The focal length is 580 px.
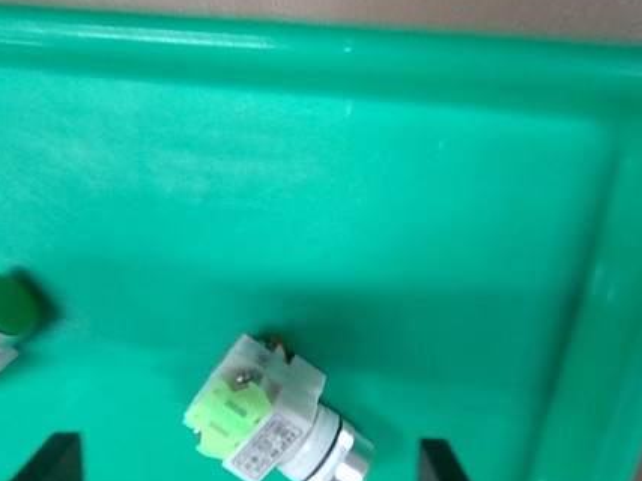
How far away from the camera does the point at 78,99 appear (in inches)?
7.43

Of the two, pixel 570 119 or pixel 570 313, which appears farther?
pixel 570 313

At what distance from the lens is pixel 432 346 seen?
203mm

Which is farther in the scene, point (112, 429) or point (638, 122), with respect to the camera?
point (112, 429)

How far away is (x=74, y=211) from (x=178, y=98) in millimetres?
59

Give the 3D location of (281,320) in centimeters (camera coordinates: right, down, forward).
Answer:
(-1.4, 2.9, 20.8)

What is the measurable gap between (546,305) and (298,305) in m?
0.082

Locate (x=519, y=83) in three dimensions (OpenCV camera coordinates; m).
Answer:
(0.051, -0.040, 0.153)

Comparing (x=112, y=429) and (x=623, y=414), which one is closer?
(x=623, y=414)

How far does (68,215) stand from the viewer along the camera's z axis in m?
0.205

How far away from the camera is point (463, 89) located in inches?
6.43

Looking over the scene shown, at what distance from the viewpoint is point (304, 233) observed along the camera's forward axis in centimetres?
19.5

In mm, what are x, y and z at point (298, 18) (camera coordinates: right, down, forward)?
(-7, -65, 171)

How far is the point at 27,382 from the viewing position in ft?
0.779

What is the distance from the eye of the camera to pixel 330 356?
0.211m

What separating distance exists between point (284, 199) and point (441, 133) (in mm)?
53

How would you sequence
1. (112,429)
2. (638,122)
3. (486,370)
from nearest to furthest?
1. (638,122)
2. (486,370)
3. (112,429)

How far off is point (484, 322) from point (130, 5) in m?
0.152

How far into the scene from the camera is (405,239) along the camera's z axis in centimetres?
19.1

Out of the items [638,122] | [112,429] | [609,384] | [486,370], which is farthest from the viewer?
[112,429]

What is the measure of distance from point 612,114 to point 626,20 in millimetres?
25

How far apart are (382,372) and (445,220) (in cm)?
6.1

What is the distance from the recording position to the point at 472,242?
188 mm
